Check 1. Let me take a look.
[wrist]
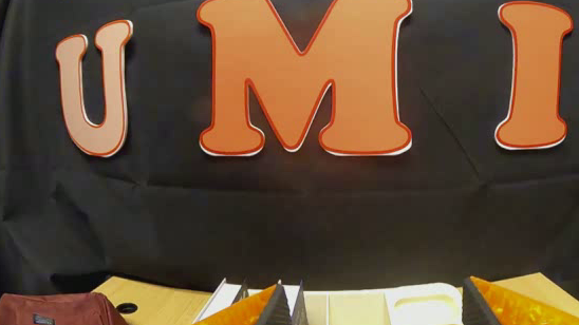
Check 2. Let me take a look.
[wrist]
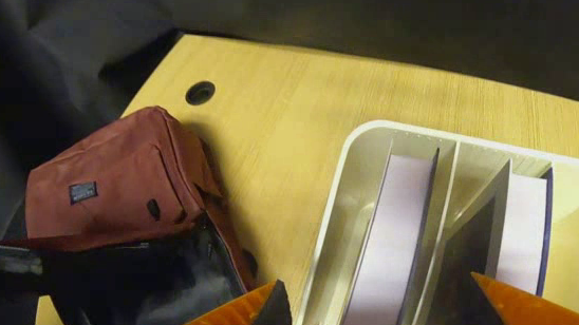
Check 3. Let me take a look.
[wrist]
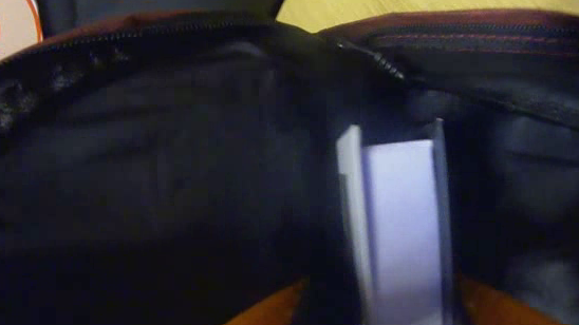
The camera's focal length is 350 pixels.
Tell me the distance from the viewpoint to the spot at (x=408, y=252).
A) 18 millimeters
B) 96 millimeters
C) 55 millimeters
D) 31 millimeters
B)
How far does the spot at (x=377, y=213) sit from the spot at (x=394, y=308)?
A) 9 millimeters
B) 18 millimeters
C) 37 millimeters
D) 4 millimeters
C)
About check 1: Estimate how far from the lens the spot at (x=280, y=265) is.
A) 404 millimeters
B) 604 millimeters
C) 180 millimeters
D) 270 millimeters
B)
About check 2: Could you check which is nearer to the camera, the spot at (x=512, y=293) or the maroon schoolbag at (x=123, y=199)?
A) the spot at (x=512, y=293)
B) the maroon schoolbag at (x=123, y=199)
A)
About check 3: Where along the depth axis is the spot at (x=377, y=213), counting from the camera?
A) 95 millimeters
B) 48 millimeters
A)
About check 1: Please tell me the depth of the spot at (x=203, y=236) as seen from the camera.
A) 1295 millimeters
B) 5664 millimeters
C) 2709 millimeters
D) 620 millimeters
D)
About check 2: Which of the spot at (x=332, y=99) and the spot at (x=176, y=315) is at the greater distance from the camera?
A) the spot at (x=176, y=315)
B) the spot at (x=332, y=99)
B)
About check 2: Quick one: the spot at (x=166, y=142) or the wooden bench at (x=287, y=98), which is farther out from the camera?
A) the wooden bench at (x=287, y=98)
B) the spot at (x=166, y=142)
A)
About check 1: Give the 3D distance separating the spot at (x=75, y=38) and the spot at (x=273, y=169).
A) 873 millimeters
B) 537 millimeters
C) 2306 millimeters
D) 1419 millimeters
B)
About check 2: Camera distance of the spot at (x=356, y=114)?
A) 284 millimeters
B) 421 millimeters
B)
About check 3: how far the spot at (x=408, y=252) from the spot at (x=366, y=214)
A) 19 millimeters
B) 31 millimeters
A)
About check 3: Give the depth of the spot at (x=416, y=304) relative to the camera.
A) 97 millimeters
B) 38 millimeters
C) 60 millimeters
A)
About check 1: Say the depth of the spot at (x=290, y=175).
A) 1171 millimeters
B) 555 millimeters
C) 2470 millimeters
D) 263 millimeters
B)
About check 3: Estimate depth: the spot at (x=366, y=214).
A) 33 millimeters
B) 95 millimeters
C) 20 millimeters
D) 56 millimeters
B)
